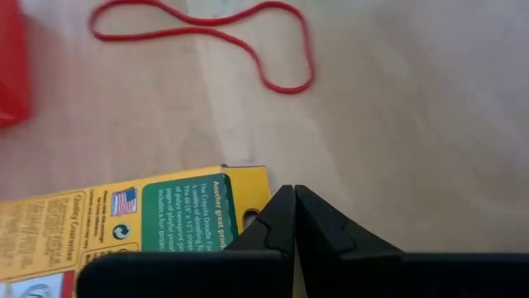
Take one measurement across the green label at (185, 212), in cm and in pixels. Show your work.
Actual size ≈ 3.6 cm
Endpoints: (141, 212), (234, 212)
Size in the image = 234 - 141 = 93 px
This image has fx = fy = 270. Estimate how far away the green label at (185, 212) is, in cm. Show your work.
Distance from the camera = focal length · actual size / size in the image = 270 · 3.6 / 93 = 10.5 cm
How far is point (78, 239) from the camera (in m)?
0.100
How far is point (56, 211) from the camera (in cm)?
10.5
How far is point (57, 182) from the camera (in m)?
0.117
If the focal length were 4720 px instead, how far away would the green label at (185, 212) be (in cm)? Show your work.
Distance from the camera = focal length · actual size / size in the image = 4720 · 3.6 / 93 = 182.7 cm
